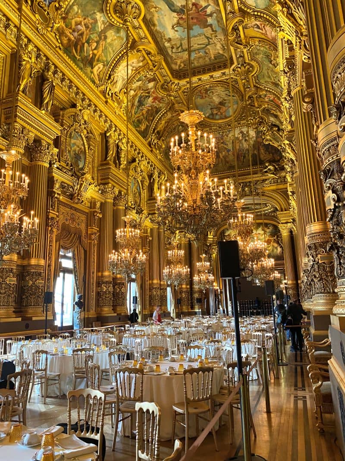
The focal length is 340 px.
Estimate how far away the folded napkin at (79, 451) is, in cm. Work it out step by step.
Endpoints: (62, 453), (96, 450)
True size ≈ 22.8 cm
Size in pixels = √((96 - 62)² + (453 - 450)²) = 34 px
Depth = focal length · true size / size in pixels = 340 · 22.8 / 34 = 228.0 cm
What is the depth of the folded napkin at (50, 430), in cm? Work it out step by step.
Endpoints: (40, 436), (63, 427)
True size ≈ 18.8 cm
Size in pixels = √((63 - 40)² + (436 - 427)²) = 25 px
Depth = focal length · true size / size in pixels = 340 · 18.8 / 25 = 255.7 cm
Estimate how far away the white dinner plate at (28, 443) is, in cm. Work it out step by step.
Endpoints: (19, 442), (40, 442)
True size ≈ 14.9 cm
Size in pixels = 40 - 19 = 21 px
Depth = focal length · true size / size in pixels = 340 · 14.9 / 21 = 241.2 cm
